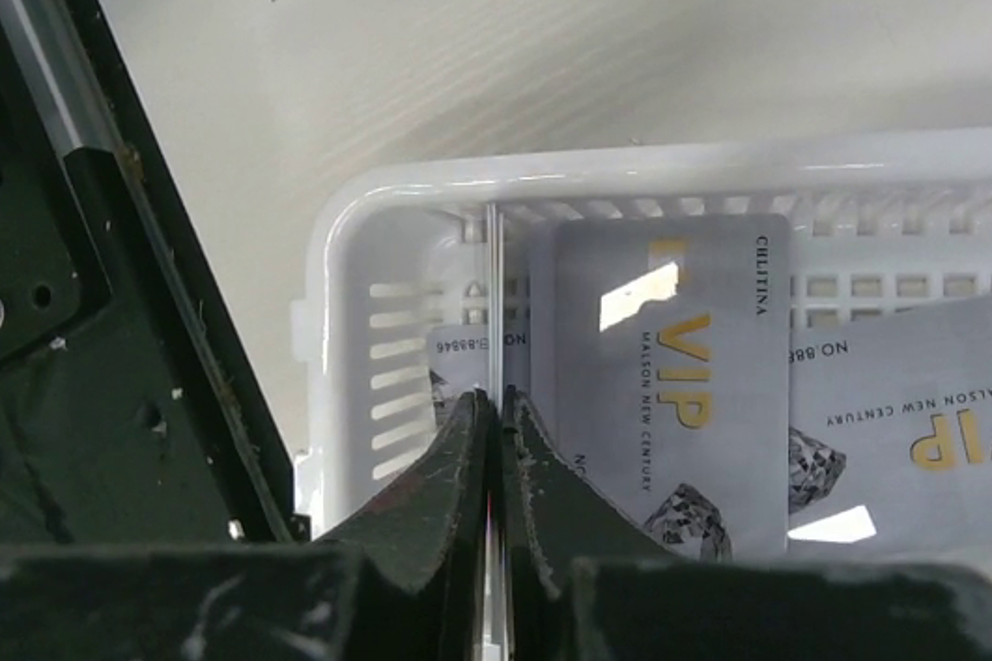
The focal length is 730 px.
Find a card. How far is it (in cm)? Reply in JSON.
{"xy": [955, 422], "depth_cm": 15.7}
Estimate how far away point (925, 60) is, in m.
0.162
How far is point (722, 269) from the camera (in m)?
0.165
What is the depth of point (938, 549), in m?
0.159
